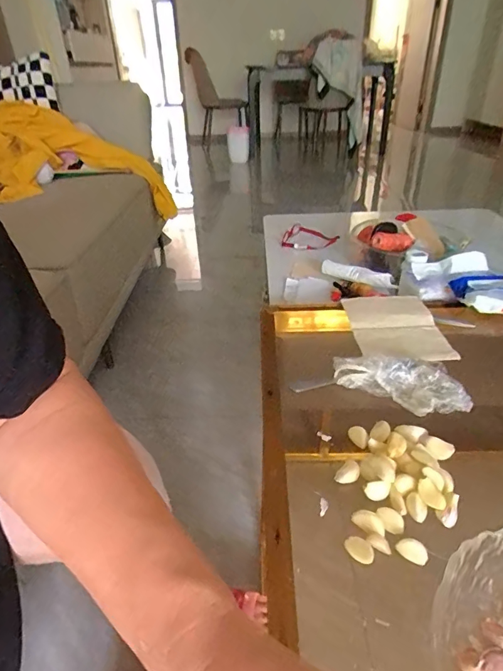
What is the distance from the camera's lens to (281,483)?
0.404 m

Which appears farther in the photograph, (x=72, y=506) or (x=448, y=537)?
(x=448, y=537)

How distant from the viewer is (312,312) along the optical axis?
681mm

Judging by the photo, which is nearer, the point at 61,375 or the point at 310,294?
the point at 61,375

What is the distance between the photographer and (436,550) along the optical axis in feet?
1.106

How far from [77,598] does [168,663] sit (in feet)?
2.091

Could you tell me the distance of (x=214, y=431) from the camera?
1012 millimetres

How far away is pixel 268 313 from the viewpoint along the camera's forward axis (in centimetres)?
68.0

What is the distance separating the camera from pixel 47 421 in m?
0.261

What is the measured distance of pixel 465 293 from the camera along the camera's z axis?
0.651 meters

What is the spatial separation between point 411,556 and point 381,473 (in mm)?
72

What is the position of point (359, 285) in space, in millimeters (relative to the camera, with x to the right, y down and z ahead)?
(210, -98, 814)

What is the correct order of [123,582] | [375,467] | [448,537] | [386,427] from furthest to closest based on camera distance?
[386,427]
[375,467]
[448,537]
[123,582]

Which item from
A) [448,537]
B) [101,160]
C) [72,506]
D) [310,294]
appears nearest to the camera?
[72,506]

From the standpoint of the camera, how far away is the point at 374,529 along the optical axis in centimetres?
34.7

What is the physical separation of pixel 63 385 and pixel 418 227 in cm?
89.4

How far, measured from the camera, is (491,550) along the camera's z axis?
11.10 inches

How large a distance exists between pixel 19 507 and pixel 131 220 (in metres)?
1.490

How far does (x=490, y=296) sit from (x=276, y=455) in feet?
1.446

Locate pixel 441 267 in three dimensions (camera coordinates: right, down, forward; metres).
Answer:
(0.341, -0.122, 0.749)

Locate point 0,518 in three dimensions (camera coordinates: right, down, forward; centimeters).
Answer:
(-18.8, 13.8, 31.2)

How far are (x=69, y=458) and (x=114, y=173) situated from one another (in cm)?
153.1

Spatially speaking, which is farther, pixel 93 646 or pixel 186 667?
pixel 93 646
